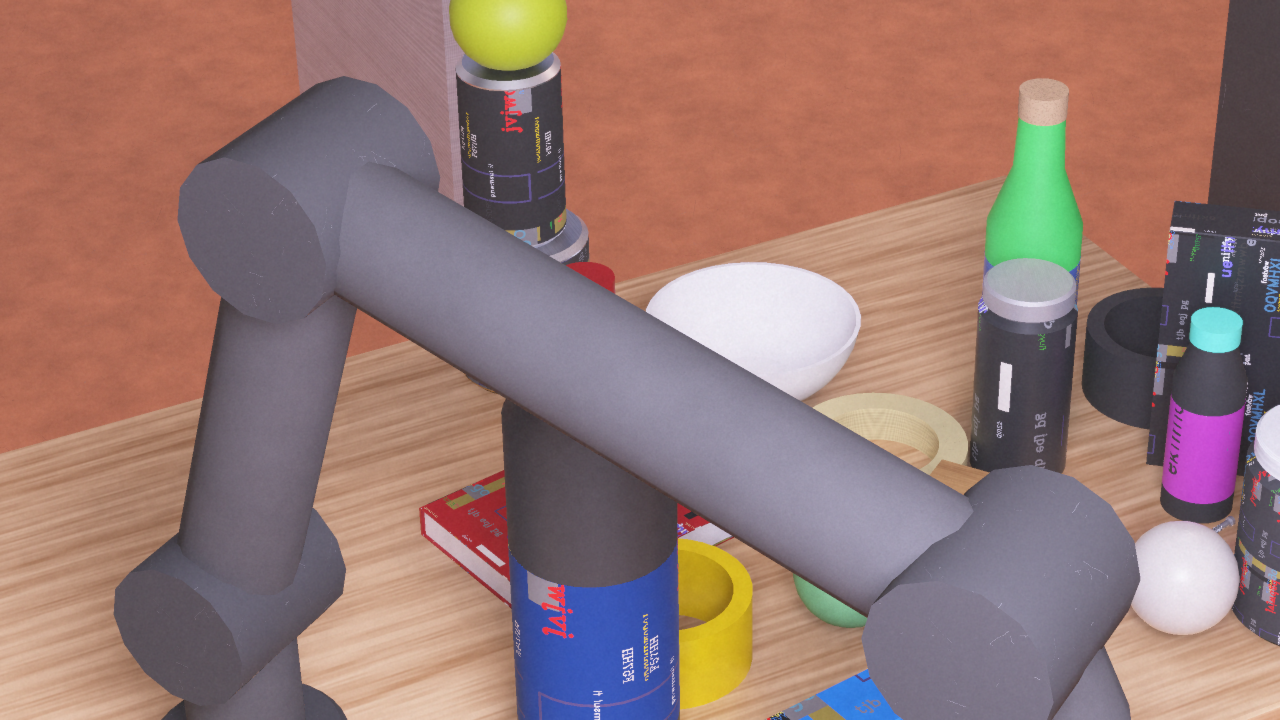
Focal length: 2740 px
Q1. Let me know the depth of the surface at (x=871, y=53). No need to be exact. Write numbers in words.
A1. Four hundred seven centimetres.

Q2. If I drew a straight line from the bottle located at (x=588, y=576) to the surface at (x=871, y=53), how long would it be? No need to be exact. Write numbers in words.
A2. Two hundred seventy-seven centimetres.

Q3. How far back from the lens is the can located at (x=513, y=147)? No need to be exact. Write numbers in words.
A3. One hundred seventy-two centimetres.

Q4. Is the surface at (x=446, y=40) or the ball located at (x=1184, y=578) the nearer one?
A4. The ball located at (x=1184, y=578).

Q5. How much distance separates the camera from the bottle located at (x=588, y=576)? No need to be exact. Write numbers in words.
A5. One hundred thirty-eight centimetres.

